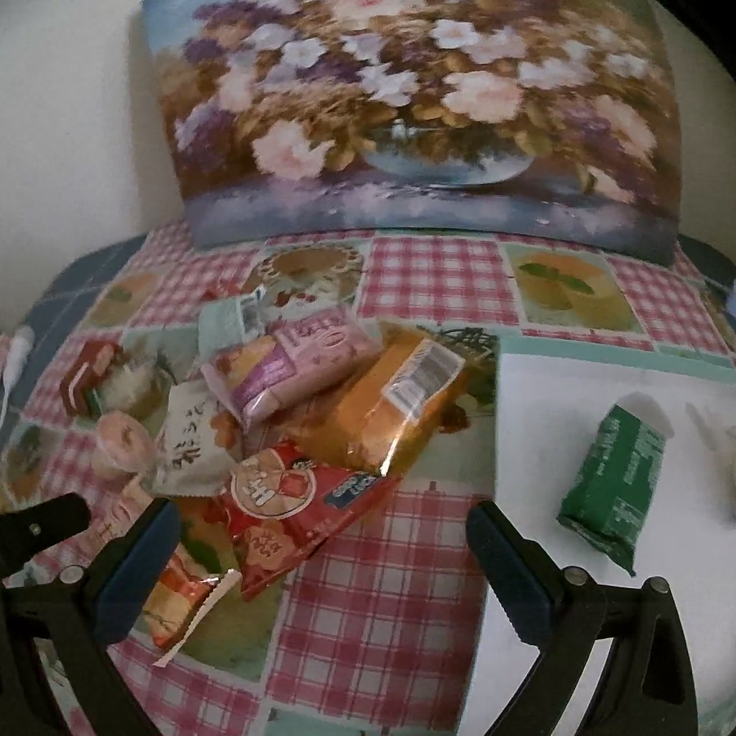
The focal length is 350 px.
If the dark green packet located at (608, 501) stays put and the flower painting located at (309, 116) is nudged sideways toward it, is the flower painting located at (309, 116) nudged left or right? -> right
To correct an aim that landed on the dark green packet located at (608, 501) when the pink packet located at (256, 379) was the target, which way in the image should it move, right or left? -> left
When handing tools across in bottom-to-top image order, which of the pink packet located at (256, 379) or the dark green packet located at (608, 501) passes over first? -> the dark green packet
